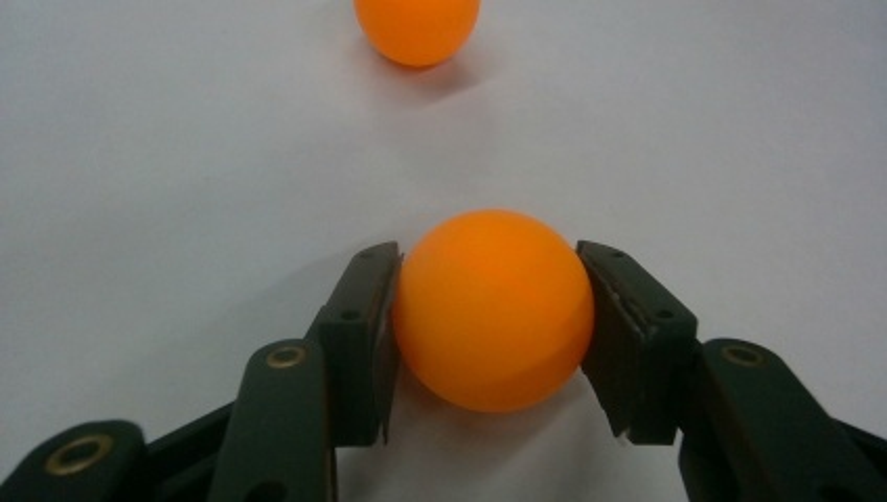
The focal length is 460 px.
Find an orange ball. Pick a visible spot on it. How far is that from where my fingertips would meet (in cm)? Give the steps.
Where the fingertips would meet: pixel (482, 281), depth ≈ 11.4 cm
Orange ball: pixel (494, 304), depth ≈ 6.8 cm
Forward = object depth - fingertip depth = 6.8 - 11.4 = -4.6 cm
Right of the fingertips ≈ -0.2 cm
Down from the fingertips ≈ 0.1 cm
Total distance = √(forward² + right² + down²) = √((-4.6)² + (-0.2)² + 0.1²) = 4.6 cm
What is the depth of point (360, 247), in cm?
12.2
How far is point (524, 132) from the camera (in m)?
0.151
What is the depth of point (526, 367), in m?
0.073
